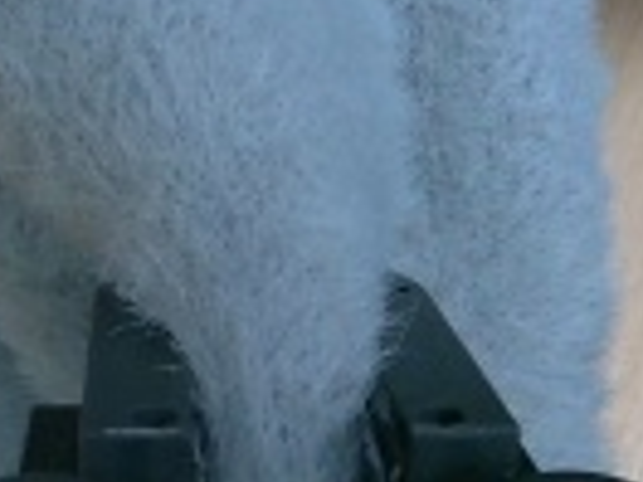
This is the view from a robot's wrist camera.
The spot at pixel column 289, row 328 and the point at column 124, row 99: distance? No need to be exact.

27 millimeters

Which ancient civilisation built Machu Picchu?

The Inca

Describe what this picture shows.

A close-up shows soft, fuzzy blue-grey material filling most of the view, with part of it between the two dark jaws of a gripper.

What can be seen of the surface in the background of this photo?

Only a strip of a plain tan or beige surface shows at the right edge.

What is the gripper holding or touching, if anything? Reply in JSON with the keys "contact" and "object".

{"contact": true, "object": "fuzzy blue-grey material"}

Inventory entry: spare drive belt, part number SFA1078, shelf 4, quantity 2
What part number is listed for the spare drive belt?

The spare drive belt's part number is SFA1078.

